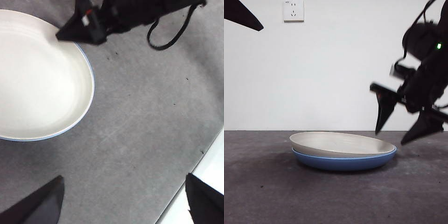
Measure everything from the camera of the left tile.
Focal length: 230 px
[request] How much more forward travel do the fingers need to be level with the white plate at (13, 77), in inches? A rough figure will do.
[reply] around 9 inches
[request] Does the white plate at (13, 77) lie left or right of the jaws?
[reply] left
